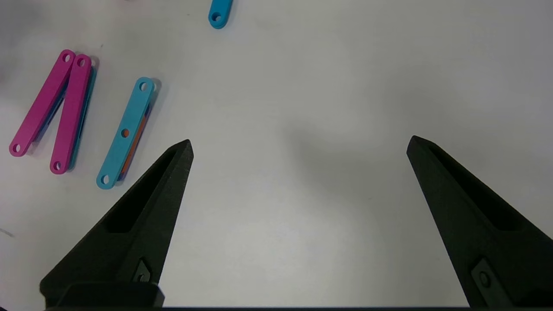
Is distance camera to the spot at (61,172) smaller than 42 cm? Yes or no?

Yes

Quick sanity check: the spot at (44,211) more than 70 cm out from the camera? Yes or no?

No

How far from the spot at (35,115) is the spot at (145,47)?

Around 14.0 cm

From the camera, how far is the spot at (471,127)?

Around 23.2 cm

